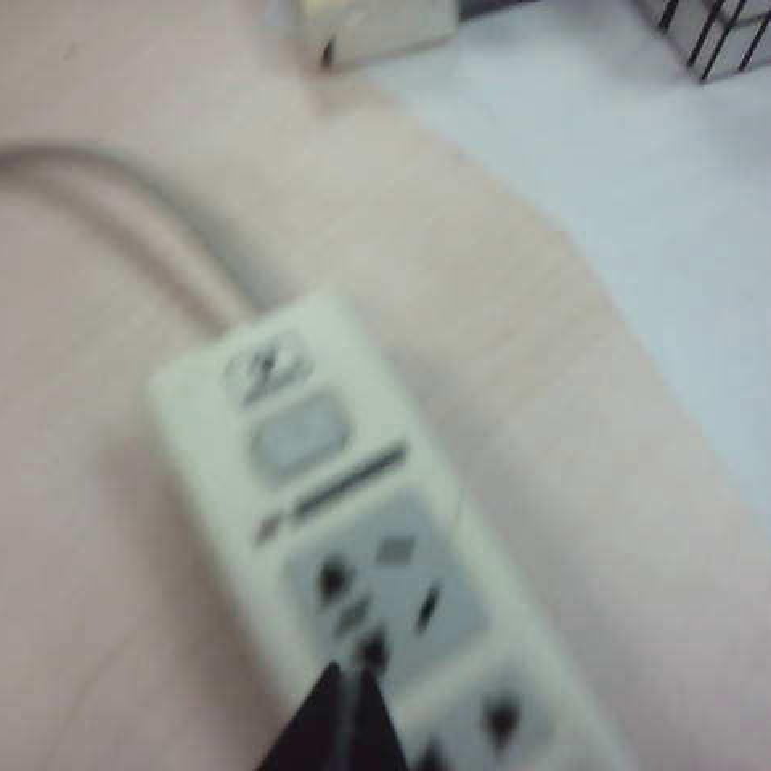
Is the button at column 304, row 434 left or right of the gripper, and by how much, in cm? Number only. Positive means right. -1.9
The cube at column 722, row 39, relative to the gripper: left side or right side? right
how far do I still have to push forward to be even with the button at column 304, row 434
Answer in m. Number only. 0.079
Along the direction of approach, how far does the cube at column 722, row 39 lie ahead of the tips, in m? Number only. 0.221
